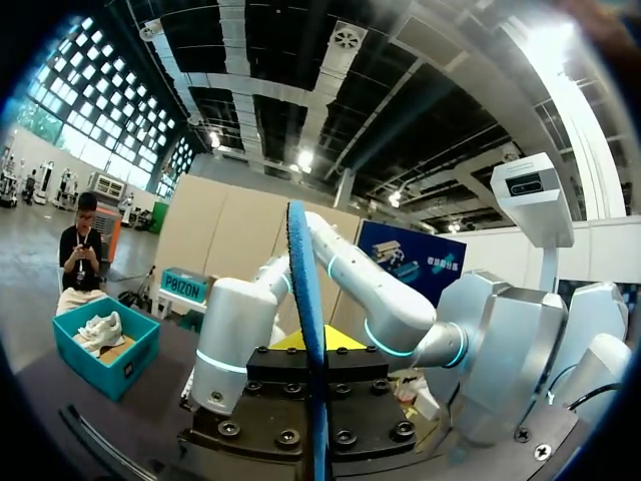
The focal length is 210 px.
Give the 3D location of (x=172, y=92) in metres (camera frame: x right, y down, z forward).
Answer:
(-4.971, -5.203, 4.449)

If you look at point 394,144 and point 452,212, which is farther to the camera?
point 452,212

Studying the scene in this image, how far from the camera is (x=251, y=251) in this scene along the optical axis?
227.1 centimetres

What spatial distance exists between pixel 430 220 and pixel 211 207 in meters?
8.034

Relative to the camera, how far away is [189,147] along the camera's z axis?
7.346 m

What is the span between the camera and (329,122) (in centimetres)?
525.3

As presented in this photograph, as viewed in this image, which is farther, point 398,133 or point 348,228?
point 398,133

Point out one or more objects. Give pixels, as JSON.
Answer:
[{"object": "insole", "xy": [302, 302]}]

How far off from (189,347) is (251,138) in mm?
7301

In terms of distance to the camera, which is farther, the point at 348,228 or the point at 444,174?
the point at 444,174

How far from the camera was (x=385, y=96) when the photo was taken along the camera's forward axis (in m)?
3.738

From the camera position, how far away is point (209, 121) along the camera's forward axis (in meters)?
6.131

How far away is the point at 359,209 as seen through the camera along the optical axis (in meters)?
8.331

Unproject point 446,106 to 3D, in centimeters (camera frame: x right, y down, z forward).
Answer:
(271.1, -295.5, 317.4)

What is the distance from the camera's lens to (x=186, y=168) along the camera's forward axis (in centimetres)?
747.2

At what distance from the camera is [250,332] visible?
0.784 feet

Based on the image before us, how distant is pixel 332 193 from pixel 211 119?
5.603 m

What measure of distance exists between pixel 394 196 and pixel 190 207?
23.562 feet
